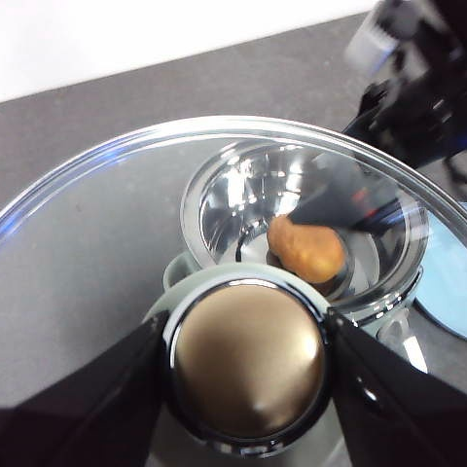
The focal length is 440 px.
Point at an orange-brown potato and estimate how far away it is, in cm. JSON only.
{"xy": [309, 250], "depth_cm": 45.1}
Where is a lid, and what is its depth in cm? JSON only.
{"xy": [58, 277], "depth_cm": 54.0}
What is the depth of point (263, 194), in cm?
45.3
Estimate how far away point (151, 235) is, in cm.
56.8
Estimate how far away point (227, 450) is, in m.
0.10
